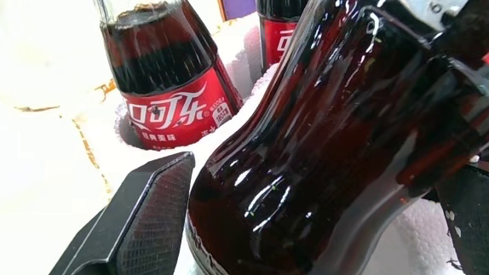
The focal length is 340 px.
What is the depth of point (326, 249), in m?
0.08
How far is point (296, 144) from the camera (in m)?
0.08
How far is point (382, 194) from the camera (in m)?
0.08
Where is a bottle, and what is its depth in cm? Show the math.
Pixel: (173, 83)
Endpoints: (107, 53), (196, 12)
Apparent span = √((196 - 107)² + (53 - 12)²) = 98 px
Real span ≈ 4.2 cm
Depth = focal length · real span / apparent span = 340 · 4.2 / 98 = 14.6 cm
